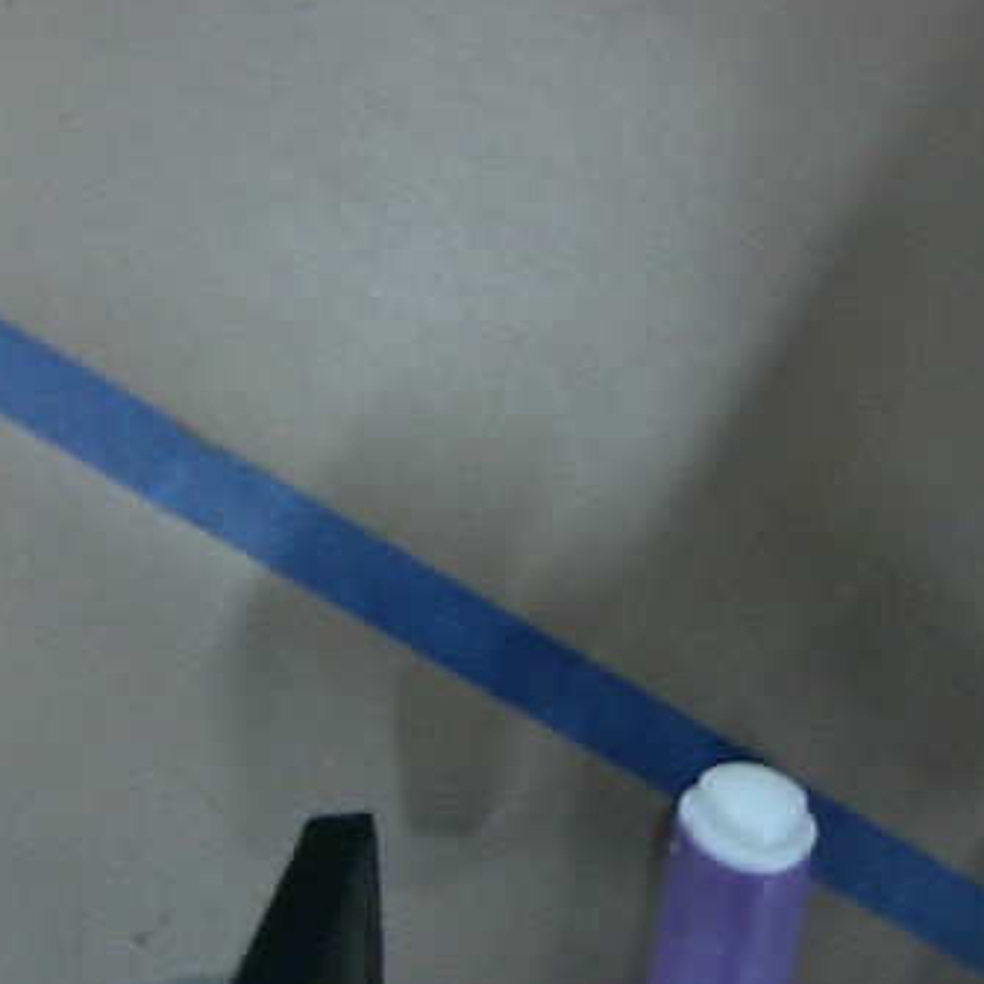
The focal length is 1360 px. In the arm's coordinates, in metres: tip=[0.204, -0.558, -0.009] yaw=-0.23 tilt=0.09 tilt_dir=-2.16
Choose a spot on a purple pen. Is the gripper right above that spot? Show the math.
Purple pen: pixel (732, 909)
Going straight down, the gripper lands at: (712, 860)
Offset right in the picture ≈ 0.002 m
Offset up in the picture ≈ 0.001 m
Picture right, in the arm's axes = (cos(yaw), sin(yaw)) = (cos(-0.23), sin(-0.23)) = (0.974, -0.228)
Picture up, in the arm's axes = (-sin(yaw), cos(yaw)) = (0.228, 0.974)
Move = offset right × picture right + offset up × picture up = 0.002 × (0.974, -0.228) + 0.001 × (0.228, 0.974) = (0.002, 0.001) m
New position = tip + move = (0.204, -0.558) + (0.002, 0.001) = (0.206, -0.557) m
Length of the move = √(0.002² + 0.001²) = 0.002 m
Lined up (within 0.02 m)? 0.002 < 0.02, so yes
